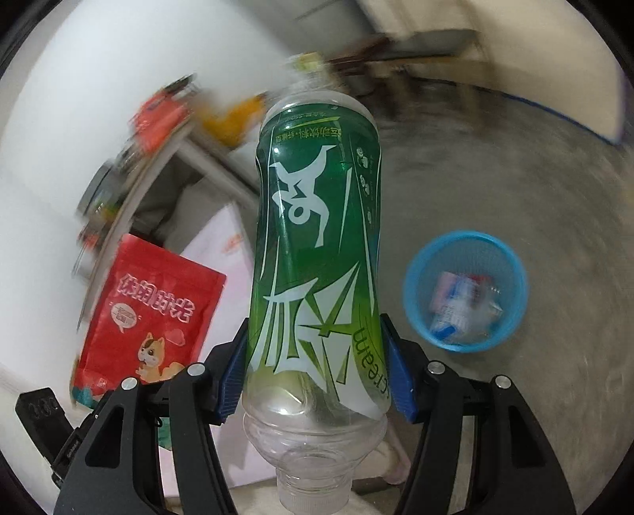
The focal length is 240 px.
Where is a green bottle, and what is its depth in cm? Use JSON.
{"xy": [316, 397], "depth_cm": 7.7}
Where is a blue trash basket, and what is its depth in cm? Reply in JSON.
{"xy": [461, 251], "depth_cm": 48.8}
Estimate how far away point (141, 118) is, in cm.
67.8
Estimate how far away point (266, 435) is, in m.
0.076
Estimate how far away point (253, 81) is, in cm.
159.5
